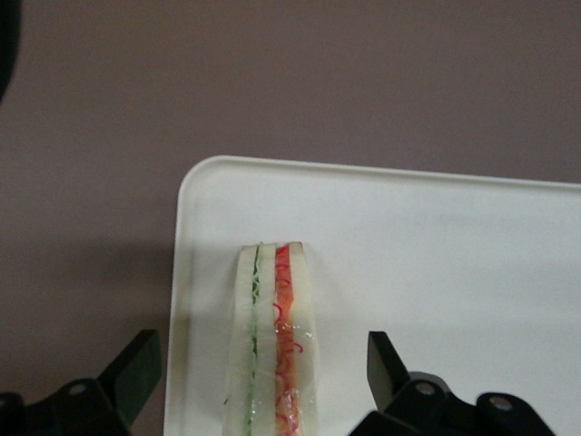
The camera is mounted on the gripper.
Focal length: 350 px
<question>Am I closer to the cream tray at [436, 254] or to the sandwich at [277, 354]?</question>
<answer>Considering the cream tray at [436, 254] and the sandwich at [277, 354], the one nearest the gripper tips turns out to be the sandwich.</answer>
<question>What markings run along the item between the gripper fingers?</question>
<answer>Lengthwise green and red stripes</answer>
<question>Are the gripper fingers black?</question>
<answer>Yes, they're black</answer>
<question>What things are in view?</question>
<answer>A sandwich, a white tray, black gripper fingers and a brownish-grey surface</answer>
